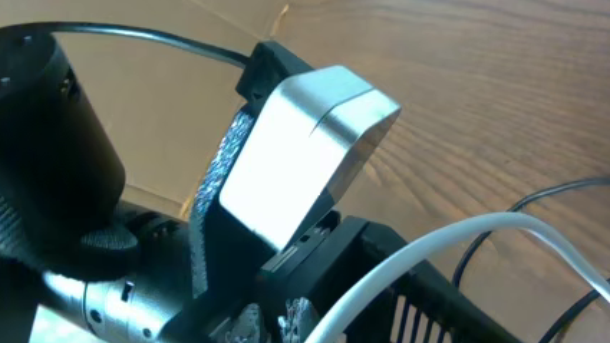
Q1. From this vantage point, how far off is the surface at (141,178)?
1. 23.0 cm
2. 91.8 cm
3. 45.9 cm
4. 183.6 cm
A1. 2. 91.8 cm

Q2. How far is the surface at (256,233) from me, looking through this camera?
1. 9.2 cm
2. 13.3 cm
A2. 2. 13.3 cm

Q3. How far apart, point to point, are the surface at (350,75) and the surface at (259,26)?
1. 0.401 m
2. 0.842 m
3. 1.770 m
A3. 2. 0.842 m

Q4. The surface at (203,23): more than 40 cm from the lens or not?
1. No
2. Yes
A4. 2. Yes

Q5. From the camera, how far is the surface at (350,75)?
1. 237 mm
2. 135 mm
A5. 2. 135 mm

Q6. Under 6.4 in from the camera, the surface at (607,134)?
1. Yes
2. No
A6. 2. No

